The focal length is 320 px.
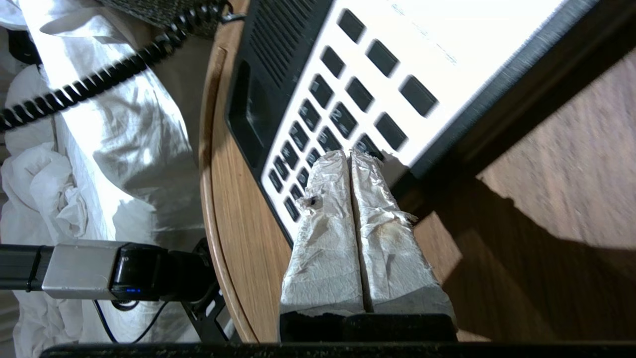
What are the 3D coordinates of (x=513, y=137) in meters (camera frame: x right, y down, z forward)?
(0.082, -0.018, 0.134)

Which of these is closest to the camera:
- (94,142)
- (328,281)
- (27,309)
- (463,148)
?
(328,281)

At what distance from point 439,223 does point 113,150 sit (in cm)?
50.2

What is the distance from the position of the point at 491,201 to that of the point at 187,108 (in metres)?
0.47

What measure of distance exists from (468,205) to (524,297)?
0.149 ft

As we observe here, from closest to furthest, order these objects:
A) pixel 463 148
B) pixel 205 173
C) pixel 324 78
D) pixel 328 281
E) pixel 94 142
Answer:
pixel 328 281 < pixel 463 148 < pixel 324 78 < pixel 205 173 < pixel 94 142

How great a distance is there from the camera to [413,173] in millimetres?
124

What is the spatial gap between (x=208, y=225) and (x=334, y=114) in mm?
262

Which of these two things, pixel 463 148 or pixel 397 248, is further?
pixel 463 148

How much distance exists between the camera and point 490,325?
150 mm

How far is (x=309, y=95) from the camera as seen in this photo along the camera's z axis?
158 mm

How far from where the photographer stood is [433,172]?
0.12m

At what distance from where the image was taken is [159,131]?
0.49 metres

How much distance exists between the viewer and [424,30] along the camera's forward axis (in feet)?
0.36

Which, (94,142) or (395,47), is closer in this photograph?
(395,47)

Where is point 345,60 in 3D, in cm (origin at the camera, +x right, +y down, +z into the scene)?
(1.2, -5.1, 13.6)

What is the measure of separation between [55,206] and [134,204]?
78.2 centimetres

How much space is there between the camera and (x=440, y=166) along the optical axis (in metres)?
0.12

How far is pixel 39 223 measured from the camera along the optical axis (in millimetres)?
1141

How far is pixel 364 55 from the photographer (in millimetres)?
129

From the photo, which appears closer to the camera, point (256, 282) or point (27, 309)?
point (256, 282)

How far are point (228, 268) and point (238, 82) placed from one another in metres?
0.20

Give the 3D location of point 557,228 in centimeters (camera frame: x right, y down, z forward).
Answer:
(9.5, 1.9, 12.6)
